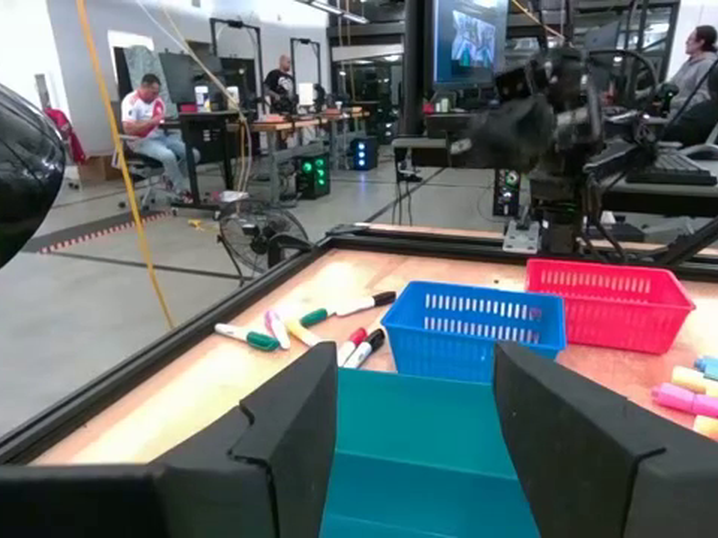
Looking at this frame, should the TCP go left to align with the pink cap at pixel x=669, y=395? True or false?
false
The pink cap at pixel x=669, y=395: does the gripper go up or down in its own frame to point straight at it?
Shift down.
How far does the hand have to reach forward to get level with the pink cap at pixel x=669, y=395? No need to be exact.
Roughly 9in ahead of the tips.
